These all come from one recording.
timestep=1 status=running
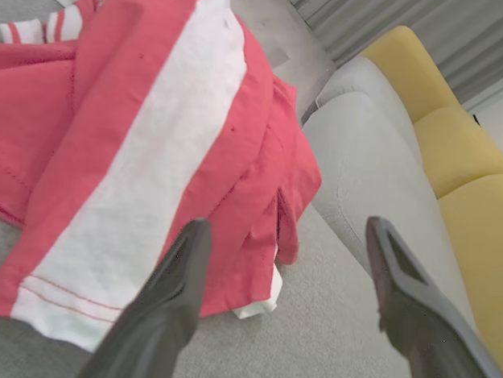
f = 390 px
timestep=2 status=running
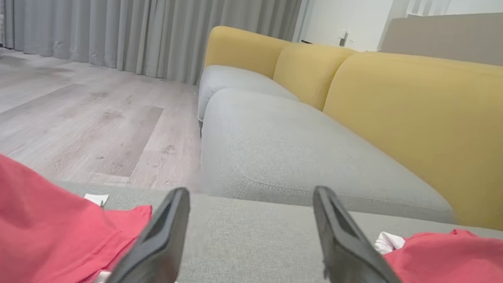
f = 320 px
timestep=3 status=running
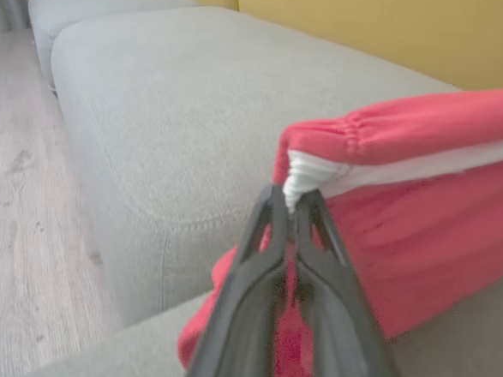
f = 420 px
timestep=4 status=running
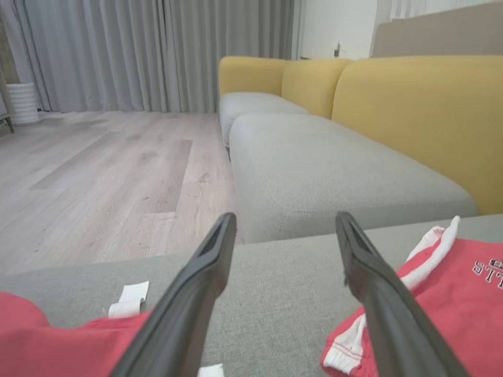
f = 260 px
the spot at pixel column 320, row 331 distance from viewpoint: 0.2 m.
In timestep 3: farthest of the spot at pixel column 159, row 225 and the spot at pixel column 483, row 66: The spot at pixel column 483, row 66.
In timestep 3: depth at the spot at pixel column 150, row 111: 0.6 m.
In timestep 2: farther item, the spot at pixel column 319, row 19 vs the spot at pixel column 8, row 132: The spot at pixel column 319, row 19.
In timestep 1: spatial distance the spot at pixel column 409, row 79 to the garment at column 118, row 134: 2.8 m.
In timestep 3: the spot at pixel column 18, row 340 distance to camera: 0.7 m.
